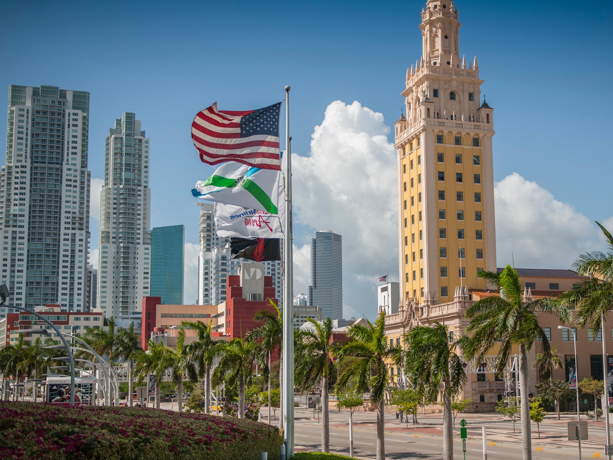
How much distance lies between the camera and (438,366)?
29824 millimetres

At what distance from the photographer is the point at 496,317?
27.1 m

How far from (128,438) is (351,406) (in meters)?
36.1

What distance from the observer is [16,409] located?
13150 millimetres

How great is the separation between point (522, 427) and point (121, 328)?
2485 inches

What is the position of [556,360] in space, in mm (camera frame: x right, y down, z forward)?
(14841, 7741, 39625)

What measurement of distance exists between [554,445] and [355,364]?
2417 cm

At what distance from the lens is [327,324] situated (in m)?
33.3

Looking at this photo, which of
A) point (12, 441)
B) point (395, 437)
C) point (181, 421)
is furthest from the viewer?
point (395, 437)

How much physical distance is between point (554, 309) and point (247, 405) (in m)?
46.1

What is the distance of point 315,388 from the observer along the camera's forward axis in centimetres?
7103

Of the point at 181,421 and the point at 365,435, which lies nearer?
the point at 181,421

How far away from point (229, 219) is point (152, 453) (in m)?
12.1

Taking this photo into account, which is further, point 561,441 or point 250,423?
point 561,441

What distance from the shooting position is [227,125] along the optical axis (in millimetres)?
23689

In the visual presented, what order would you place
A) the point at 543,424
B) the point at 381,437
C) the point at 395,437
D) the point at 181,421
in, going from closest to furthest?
the point at 181,421 → the point at 381,437 → the point at 395,437 → the point at 543,424

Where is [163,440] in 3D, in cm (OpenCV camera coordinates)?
(-262, 389, 1296)

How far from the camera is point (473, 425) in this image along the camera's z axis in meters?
67.3

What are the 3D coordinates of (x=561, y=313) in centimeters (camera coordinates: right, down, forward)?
(1024, 337, 2687)

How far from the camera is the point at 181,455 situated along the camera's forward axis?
13.3 meters

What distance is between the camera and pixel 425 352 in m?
30.5

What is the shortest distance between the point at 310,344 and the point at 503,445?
21347mm

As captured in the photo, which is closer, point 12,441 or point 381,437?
point 12,441
